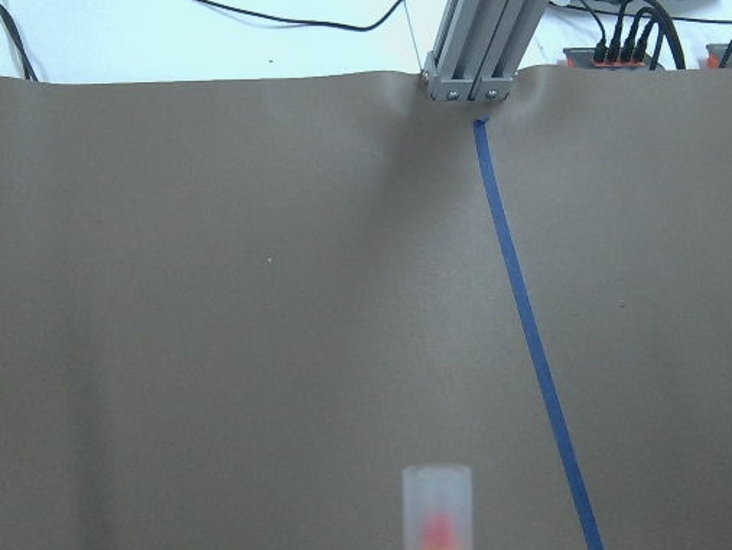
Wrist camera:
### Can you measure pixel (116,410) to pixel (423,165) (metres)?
0.269

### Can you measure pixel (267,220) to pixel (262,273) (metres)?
0.041

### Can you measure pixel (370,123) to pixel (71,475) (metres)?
0.311

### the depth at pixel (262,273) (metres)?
0.447

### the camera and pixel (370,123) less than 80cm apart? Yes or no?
Yes.

